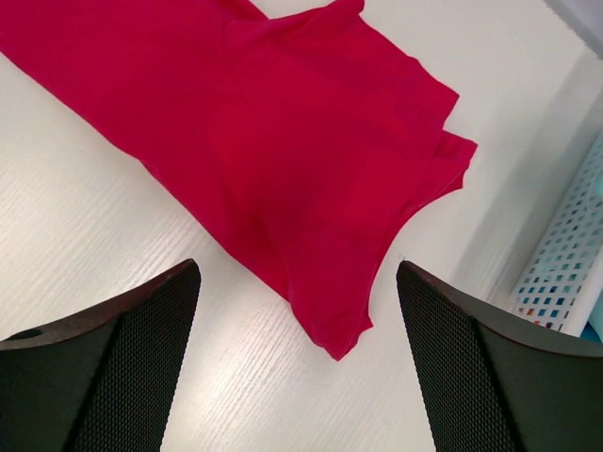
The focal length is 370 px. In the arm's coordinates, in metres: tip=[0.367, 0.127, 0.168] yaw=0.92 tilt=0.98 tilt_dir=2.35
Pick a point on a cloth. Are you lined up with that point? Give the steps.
Cloth: at (292, 129)
Where the gripper would land if it went straight down: (259, 265)
Offset right in the image ≈ 0.023 m
Offset up in the image ≈ 0.108 m
Image right, in the arm's axes = (cos(yaw), sin(yaw)) = (cos(0.92), sin(0.92)) = (0.606, 0.796)
Image up, in the arm's axes = (-sin(yaw), cos(yaw)) = (-0.796, 0.606)
Move = offset right * image right + offset up * image up = 0.023 * (0.606, 0.796) + 0.108 * (-0.796, 0.606) = (-0.072, 0.084) m
Goal = tip + move = (0.367, 0.127) + (-0.072, 0.084) = (0.295, 0.211) m
Length of the move = sqrt((-0.072)^2 + 0.084^2) = 0.111 m
Lined up (within 0.02 m)? 0.111 >= 0.02, so no
